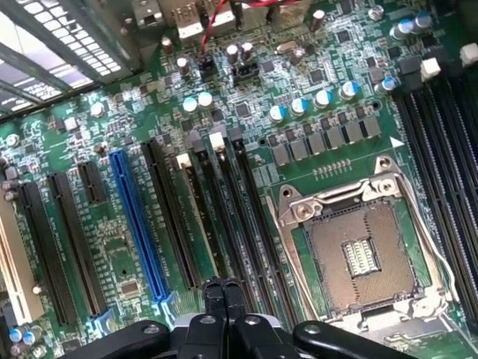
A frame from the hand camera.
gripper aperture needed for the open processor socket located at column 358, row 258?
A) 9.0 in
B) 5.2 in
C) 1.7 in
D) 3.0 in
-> D
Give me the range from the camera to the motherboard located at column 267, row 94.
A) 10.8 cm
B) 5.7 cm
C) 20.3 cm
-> C
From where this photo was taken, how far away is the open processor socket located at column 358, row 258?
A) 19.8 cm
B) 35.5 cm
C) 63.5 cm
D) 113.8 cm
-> A
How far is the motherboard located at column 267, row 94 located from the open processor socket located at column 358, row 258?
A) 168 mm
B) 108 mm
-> B
